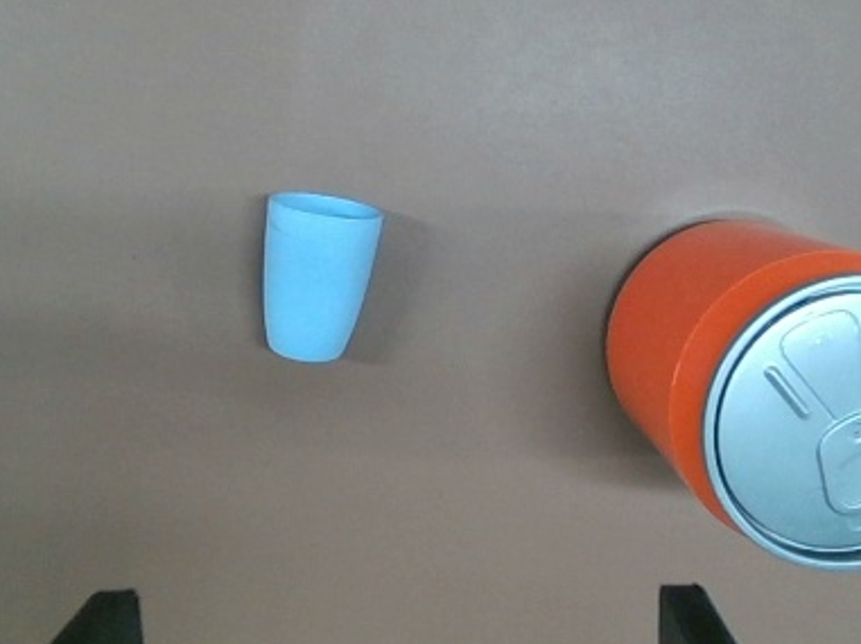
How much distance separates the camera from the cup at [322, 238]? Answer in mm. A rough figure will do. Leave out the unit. 574
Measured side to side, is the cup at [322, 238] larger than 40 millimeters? Yes.
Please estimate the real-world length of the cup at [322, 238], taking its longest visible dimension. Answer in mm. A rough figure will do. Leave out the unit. 120
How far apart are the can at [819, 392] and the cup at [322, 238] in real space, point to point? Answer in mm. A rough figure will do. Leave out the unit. 315
